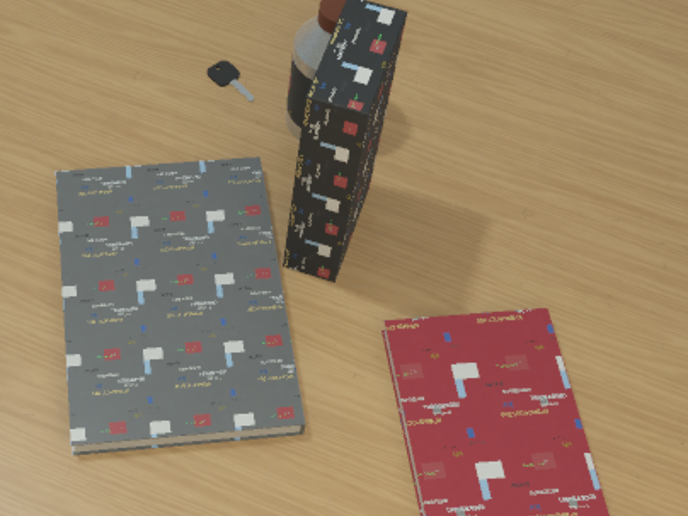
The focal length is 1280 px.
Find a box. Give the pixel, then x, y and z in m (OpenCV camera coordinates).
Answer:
(341, 135), at (-0.002, -0.076, 0.796)

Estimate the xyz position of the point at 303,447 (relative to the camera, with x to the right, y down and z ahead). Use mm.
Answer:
(-27, 126, 852)

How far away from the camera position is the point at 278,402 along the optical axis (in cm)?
85.1

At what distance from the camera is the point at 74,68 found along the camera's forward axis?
1.015 meters

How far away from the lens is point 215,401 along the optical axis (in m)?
0.846

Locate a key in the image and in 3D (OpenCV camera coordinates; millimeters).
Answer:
[229, 77], at (-92, -145, 1024)

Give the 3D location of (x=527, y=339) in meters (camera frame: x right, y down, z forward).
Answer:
(0.126, 0.057, 0.903)

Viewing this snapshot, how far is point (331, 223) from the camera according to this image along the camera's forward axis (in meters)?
0.872

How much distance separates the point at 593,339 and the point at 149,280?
1.040ft

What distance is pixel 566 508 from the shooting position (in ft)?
2.739

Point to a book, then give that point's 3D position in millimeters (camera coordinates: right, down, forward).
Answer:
(172, 307), at (-119, 34, 882)

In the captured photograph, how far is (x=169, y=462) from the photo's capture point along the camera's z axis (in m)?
0.834

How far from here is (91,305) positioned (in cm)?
87.5

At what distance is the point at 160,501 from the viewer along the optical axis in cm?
81.8
